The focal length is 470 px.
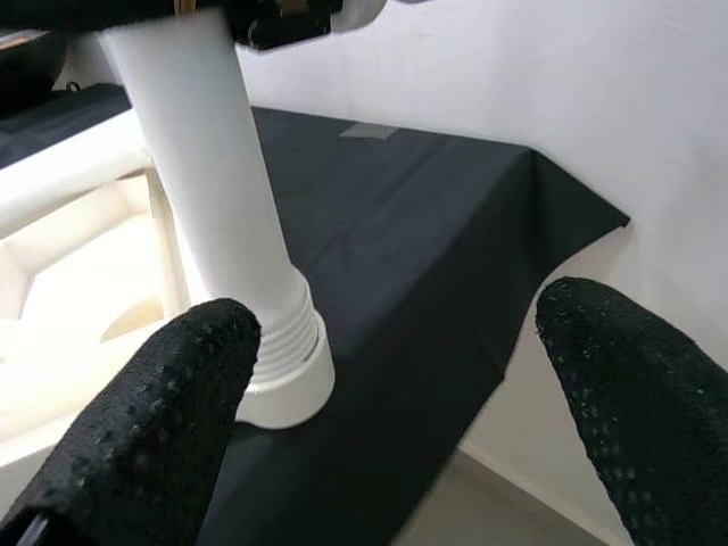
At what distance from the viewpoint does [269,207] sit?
193 mm

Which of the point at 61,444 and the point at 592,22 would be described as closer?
the point at 61,444

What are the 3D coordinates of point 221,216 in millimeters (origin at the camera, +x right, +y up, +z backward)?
(-56, 22, -178)

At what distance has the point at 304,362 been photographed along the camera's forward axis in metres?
0.227

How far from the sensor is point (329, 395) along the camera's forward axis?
0.255m

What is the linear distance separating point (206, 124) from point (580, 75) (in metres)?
0.324

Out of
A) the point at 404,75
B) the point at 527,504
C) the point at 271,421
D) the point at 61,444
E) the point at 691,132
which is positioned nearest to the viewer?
the point at 61,444

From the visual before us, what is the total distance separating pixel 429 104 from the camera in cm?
47.9

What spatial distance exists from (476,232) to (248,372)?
11.40 inches

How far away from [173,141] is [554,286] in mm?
133

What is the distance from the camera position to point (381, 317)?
11.71 inches

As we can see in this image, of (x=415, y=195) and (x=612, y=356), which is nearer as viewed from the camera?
(x=612, y=356)

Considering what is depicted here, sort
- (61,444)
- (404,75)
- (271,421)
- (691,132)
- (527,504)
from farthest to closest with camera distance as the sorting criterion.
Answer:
(527,504), (404,75), (691,132), (271,421), (61,444)

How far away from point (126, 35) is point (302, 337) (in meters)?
0.138

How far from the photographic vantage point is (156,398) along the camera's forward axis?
0.064m

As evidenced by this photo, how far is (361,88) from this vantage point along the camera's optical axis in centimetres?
52.9

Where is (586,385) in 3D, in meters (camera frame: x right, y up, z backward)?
(0.040, -0.020, -0.084)

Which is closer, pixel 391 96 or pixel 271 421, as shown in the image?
pixel 271 421

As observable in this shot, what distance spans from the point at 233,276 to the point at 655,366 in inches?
6.33

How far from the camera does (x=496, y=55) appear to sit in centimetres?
40.3

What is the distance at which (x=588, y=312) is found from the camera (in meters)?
0.085

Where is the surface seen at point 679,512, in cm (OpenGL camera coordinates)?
(4.2, -3.2, -6.3)

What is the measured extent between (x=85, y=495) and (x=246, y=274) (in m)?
0.146
